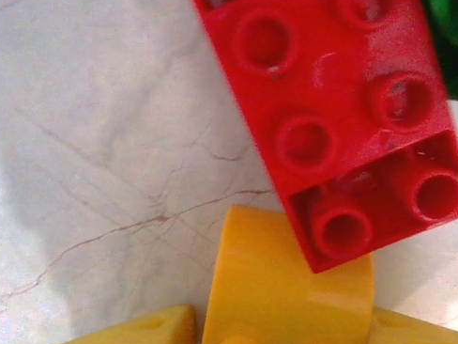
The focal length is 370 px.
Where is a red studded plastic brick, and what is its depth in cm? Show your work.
Position in the image: (323, 42)
Edges: (244, 116), (430, 42)
Apparent span = sqrt((430 - 244)^2 + (116 - 42)^2) = 200 px
True span: about 3.0 cm
Depth = focal length * true span / apparent span = 370 * 3.0 / 200 = 5.5 cm
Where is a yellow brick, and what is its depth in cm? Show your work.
Position in the image: (285, 337)
Edges: (208, 305), (368, 334)
Apparent span = sqrt((368 - 208)^2 + (334 - 305)^2) = 163 px
True span: about 3.2 cm
Depth = focal length * true span / apparent span = 370 * 3.2 / 163 = 7.3 cm
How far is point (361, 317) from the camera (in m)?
0.071
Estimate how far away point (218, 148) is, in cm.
7.8
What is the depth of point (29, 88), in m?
0.074
